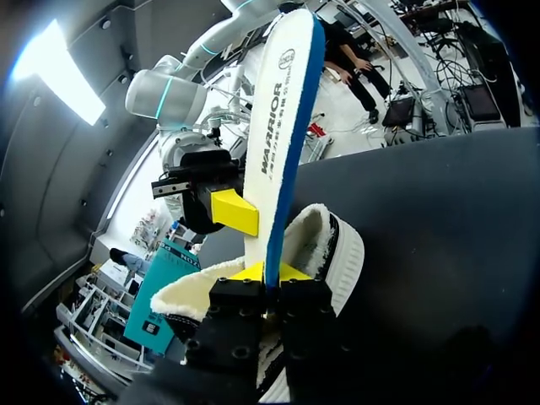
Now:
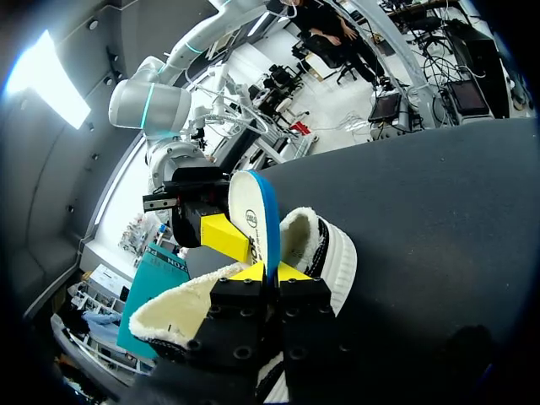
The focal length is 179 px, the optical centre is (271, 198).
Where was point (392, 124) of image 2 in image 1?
[406, 128]
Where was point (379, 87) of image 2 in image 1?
[393, 90]
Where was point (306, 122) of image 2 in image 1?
[321, 124]
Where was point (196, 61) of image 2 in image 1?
[211, 62]
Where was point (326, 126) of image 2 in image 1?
[341, 129]
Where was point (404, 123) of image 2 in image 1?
[418, 128]
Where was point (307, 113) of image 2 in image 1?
[322, 115]
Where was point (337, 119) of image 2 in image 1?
[352, 121]
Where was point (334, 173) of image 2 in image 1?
[347, 176]
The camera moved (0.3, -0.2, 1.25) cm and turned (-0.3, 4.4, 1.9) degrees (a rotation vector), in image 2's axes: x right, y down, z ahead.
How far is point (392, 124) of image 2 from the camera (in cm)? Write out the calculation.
Same point in image 1: (406, 128)
Lens distortion: too large to triangulate
Estimated depth ≈ 71.2 cm
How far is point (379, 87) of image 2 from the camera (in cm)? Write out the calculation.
Same point in image 1: (393, 90)
Lens distortion: too large to triangulate
Estimated depth ≈ 87.9 cm
